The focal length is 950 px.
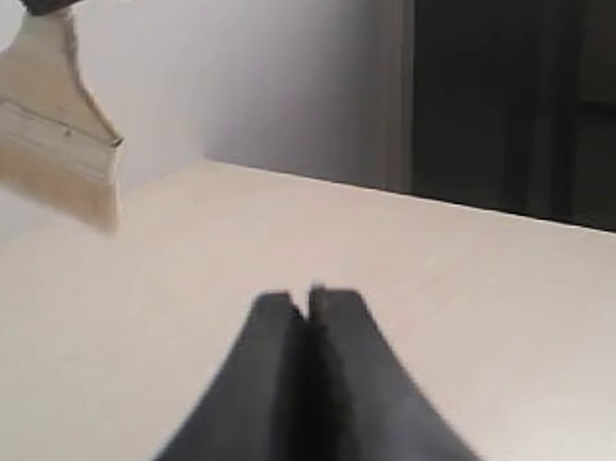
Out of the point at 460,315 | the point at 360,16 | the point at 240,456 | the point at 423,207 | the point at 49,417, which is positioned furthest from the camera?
the point at 360,16

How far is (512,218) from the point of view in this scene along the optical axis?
1.01 meters

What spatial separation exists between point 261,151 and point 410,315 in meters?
0.59

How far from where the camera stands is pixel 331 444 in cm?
9.2

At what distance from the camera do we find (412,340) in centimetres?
75.5

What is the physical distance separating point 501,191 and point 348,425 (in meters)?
2.27

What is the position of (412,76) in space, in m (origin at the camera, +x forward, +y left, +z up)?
(1.638, -0.182, 0.268)

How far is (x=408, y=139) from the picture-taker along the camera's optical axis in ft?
5.53

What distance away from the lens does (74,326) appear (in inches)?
30.85

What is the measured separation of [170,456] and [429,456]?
2.2cm

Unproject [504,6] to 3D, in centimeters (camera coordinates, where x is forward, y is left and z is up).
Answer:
(210.8, -44.5, 50.4)

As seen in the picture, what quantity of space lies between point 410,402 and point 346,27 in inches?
56.23

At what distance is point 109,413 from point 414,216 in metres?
0.46

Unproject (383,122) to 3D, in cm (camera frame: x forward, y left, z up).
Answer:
(164.9, -13.2, 18.8)

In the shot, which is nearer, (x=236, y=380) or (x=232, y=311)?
(x=236, y=380)

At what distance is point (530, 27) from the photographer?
7.018 feet

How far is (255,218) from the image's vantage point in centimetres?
101.6

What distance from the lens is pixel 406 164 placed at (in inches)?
67.08

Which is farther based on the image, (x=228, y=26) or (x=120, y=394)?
(x=228, y=26)

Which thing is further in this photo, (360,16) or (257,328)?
(360,16)

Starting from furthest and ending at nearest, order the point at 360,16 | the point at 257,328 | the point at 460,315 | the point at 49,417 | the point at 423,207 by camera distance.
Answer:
the point at 360,16 → the point at 423,207 → the point at 460,315 → the point at 49,417 → the point at 257,328

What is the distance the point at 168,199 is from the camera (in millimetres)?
1071

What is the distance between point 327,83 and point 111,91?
1.610 feet
